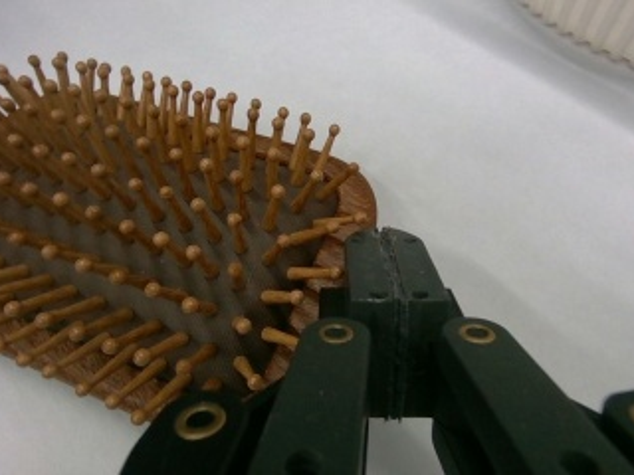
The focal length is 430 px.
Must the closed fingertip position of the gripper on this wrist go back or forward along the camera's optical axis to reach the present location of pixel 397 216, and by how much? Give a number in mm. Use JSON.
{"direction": "forward", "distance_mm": 19}

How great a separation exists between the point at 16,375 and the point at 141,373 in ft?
0.176

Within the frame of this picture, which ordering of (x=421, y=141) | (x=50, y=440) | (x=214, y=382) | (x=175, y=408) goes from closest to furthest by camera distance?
(x=175, y=408)
(x=214, y=382)
(x=50, y=440)
(x=421, y=141)

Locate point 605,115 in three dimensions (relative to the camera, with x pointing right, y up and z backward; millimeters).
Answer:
(100, 42, -143)

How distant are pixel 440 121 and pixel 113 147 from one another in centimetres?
10.2

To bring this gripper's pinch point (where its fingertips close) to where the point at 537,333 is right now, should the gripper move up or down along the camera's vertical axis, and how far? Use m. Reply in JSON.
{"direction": "down", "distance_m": 0.019}

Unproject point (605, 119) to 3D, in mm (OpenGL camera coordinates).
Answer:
(99, 41, -142)

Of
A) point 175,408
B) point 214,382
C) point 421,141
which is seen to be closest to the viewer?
point 175,408

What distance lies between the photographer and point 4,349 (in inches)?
3.65

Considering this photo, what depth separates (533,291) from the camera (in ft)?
0.378

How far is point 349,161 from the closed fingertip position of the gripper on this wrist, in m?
0.044

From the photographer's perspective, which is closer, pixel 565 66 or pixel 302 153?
pixel 302 153

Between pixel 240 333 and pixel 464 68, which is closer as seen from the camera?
pixel 240 333

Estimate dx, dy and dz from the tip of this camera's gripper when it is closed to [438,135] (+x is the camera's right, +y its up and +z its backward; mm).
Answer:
(26, 41, -33)

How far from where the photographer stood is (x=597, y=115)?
0.469ft

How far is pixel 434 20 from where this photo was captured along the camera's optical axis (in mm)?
173

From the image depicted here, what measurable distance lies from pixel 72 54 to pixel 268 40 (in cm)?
8.0

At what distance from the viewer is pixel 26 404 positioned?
113 mm

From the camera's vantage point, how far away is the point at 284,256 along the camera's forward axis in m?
0.097

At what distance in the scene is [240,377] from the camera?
0.088 meters

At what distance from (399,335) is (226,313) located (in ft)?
0.127

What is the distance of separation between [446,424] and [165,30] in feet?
0.603

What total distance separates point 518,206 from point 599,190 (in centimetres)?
2.7

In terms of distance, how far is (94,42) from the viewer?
0.599 ft

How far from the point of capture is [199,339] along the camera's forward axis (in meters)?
0.092

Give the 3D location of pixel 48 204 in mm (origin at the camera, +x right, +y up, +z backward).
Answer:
(-60, 7, -100)
